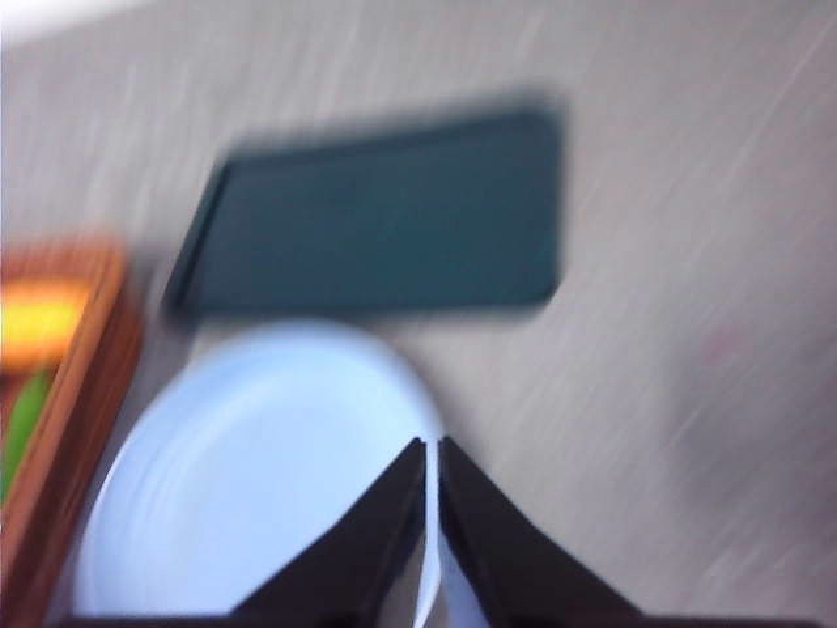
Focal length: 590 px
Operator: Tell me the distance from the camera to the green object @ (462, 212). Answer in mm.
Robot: 351
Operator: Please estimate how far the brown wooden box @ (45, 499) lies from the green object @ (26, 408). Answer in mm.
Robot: 66
